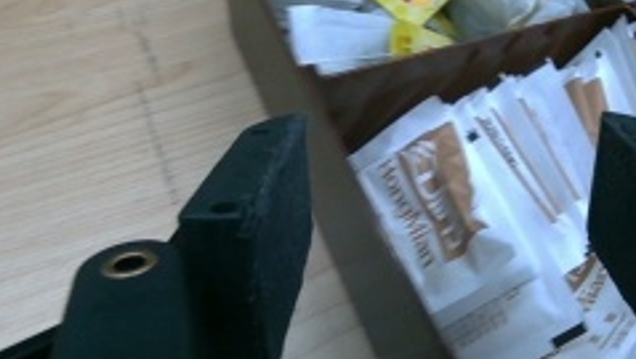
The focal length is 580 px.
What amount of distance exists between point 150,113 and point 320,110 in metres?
0.11

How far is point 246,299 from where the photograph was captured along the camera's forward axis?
79mm

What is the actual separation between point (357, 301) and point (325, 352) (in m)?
0.02

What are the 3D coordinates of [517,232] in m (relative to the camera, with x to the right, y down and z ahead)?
(0.055, 0.015, 0.154)

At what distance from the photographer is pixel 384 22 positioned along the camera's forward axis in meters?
0.20

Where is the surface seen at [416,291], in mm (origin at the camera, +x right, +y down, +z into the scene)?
(21, 23, 119)

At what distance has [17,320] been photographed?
18.6cm

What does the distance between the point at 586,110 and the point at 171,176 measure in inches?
5.68

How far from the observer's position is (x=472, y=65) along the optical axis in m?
0.19

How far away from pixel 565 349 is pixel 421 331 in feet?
0.15

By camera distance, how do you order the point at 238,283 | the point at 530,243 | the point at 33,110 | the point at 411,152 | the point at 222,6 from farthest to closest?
the point at 222,6
the point at 33,110
the point at 411,152
the point at 530,243
the point at 238,283

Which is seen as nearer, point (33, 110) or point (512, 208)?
point (512, 208)

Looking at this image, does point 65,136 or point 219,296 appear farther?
point 65,136

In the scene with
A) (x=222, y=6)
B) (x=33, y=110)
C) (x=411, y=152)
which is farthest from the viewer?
(x=222, y=6)

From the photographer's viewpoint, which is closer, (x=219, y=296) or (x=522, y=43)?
(x=219, y=296)

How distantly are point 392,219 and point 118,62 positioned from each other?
14.0cm

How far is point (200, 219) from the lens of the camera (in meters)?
0.08

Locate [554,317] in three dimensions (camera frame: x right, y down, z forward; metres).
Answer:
(0.061, 0.036, 0.143)

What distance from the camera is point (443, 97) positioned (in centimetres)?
19.1

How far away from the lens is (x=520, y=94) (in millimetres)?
182

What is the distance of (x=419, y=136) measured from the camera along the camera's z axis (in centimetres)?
18.0

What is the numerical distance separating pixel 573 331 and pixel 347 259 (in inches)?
2.62

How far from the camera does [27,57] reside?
25.3 cm
